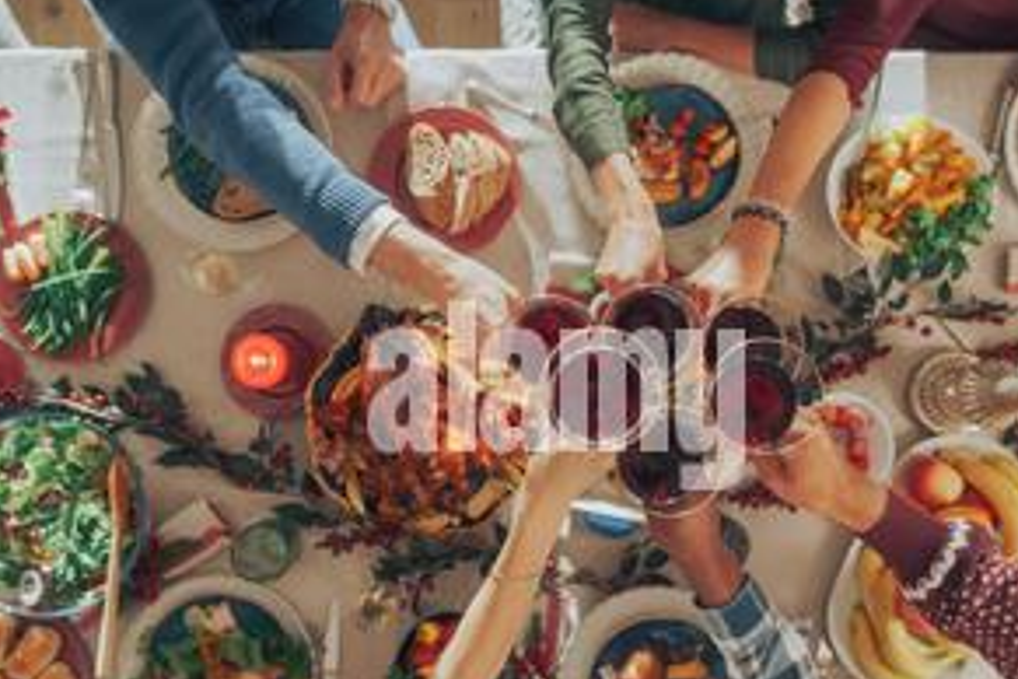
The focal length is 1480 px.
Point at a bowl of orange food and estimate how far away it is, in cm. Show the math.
Pixel: (911, 194)
Edges: (827, 183), (988, 201)
Apparent size = √((988 − 827)² + (201 − 183)²) = 162 px
Real size ≈ 21.8 cm
Distance = focal length × real size / apparent size = 1480 × 21.8 / 162 = 199.2 cm
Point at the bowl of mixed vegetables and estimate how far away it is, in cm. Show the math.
Pixel: (54, 512)
Edges: (43, 411), (61, 617)
Apparent size = √((61 − 43)² + (617 − 411)²) = 207 px
Real size ≈ 27.3 cm
Distance = focal length × real size / apparent size = 1480 × 27.3 / 207 = 195.2 cm
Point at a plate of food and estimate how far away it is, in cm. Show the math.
Pixel: (404, 467)
Edges: (344, 341), (470, 526)
Apparent size = √((470 − 344)² + (526 − 341)²) = 224 px
Real size ≈ 28.4 cm
Distance = focal length × real size / apparent size = 1480 × 28.4 / 224 = 187.6 cm
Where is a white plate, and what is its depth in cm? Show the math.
Pixel: (743, 124)
Edges: (683, 267), (687, 57)
Apparent size = √((687 − 683)² + (267 − 57)²) = 210 px
Real size ≈ 28.7 cm
Distance = focal length × real size / apparent size = 1480 × 28.7 / 210 = 202.3 cm
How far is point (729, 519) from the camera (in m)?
2.039
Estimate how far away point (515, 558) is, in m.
1.978
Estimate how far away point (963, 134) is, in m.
2.005
